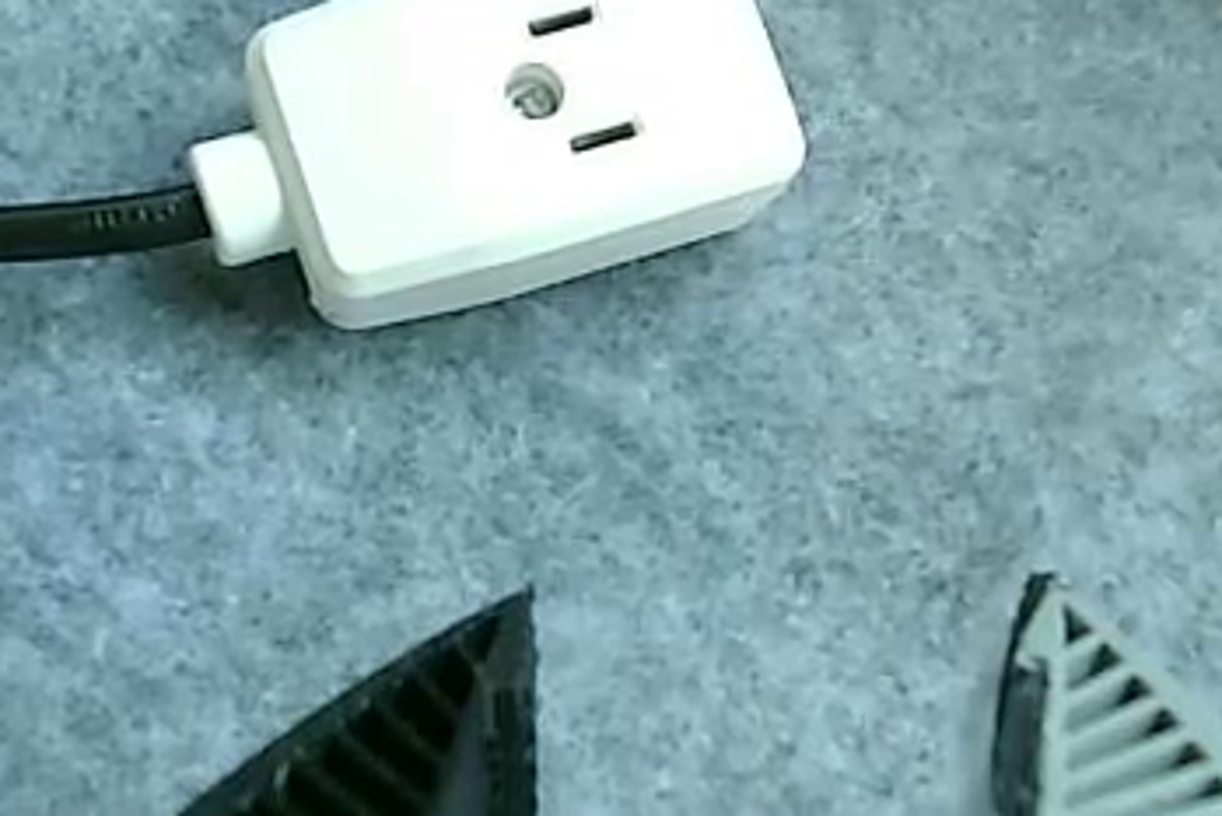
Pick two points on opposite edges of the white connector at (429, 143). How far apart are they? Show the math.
True span ~ 5.7 cm
Edge pixels: (209, 209), (769, 42)
Apparent span = sqrt((769 - 209)**2 + (209 - 42)**2) = 584 px
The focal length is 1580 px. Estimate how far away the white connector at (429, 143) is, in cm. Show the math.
Depth = focal length * true span / apparent span = 1580 * 5.7 / 584 = 15.4 cm
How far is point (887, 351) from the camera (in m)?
0.174
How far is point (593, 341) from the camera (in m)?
0.168
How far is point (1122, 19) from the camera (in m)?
0.189
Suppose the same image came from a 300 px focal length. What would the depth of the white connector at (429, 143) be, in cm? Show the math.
Depth = focal length * true span / apparent span = 300 * 5.7 / 584 = 2.9 cm
